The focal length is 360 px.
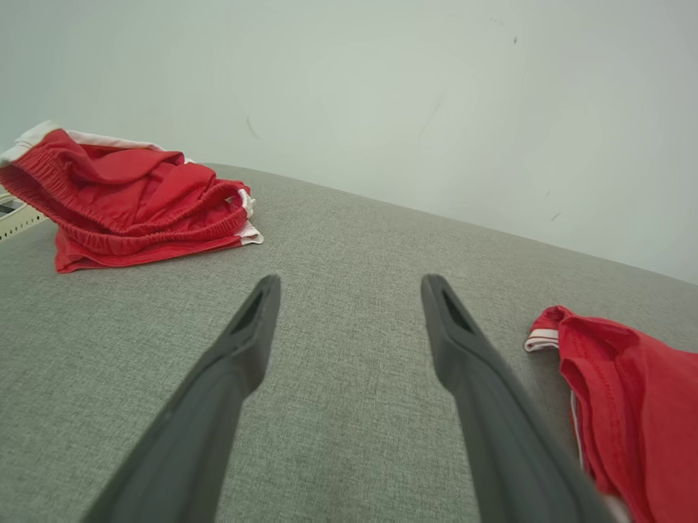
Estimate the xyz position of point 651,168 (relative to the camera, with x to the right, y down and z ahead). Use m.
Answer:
(0.480, -0.148, 0.553)

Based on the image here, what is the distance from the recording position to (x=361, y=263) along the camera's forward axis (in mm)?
305

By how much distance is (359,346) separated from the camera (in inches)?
9.06

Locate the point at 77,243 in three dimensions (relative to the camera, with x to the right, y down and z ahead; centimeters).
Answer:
(-19.3, -1.3, 24.7)

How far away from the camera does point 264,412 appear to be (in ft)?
0.62

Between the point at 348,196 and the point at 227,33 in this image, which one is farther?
the point at 227,33

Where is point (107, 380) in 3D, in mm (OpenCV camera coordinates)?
(-128, 63, 188)

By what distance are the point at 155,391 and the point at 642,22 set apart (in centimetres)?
70.8

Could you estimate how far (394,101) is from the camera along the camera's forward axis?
55.7cm

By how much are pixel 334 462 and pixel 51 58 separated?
80.5 cm

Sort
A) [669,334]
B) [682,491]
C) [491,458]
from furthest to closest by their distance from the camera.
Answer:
[669,334], [682,491], [491,458]

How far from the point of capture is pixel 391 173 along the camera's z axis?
608mm

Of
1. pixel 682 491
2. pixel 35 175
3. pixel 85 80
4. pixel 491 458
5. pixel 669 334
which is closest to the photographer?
pixel 491 458

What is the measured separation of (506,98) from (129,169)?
1.700 feet

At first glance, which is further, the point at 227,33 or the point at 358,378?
the point at 227,33

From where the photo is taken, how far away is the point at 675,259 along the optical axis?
614 mm

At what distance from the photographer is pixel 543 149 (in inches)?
22.11

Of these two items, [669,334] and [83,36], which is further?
[83,36]

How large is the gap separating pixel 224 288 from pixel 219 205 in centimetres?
8.7

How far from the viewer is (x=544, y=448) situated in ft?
0.19

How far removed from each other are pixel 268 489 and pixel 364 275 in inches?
6.48

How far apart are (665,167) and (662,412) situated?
54.4cm

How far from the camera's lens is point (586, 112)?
53.0cm
